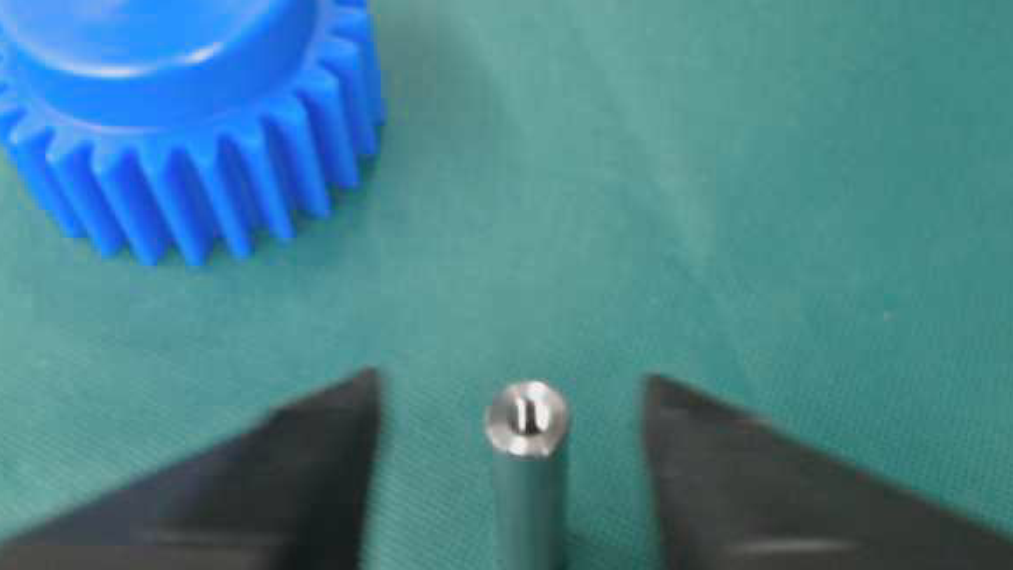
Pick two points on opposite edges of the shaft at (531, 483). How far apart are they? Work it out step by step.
Physical size ≈ 1.0 cm
Edge pixels: (493, 483), (566, 483)
Apparent size = 566 - 493 = 73 px
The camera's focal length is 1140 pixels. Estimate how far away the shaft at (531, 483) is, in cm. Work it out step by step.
Depth = focal length · physical size / apparent size = 1140 · 1.0 / 73 = 15.6 cm
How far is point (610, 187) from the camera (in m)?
0.236
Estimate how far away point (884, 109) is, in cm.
24.5
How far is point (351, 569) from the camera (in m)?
0.141
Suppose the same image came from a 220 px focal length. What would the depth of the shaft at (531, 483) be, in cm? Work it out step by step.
Depth = focal length · physical size / apparent size = 220 · 1.0 / 73 = 3.0 cm
